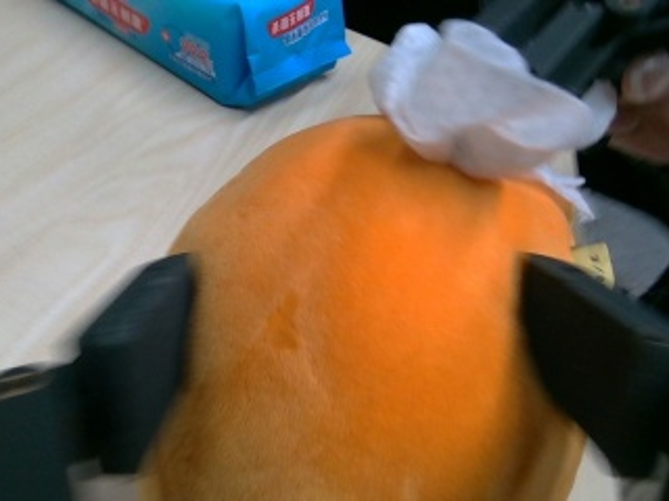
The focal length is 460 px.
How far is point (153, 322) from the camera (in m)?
0.067
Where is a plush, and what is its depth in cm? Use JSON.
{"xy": [362, 395], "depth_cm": 7.2}
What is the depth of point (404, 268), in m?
0.088
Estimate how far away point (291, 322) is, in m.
0.077
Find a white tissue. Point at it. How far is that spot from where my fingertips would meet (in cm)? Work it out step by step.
Where the fingertips would meet: pixel (354, 280), depth: about 11.4 cm
White tissue: pixel (486, 120), depth: about 8.4 cm
Forward = object depth - fingertip depth = 8.4 - 11.4 = -3.0 cm
Right of the fingertips: about 2.2 cm
Down from the fingertips: about -3.2 cm
Distance = sqrt(forward^2 + right^2 + down^2) = sqrt((-3.0)^2 + 2.2^2 + (-3.2)^2) = 4.9 cm
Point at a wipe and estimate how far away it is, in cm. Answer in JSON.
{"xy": [245, 46], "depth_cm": 25.9}
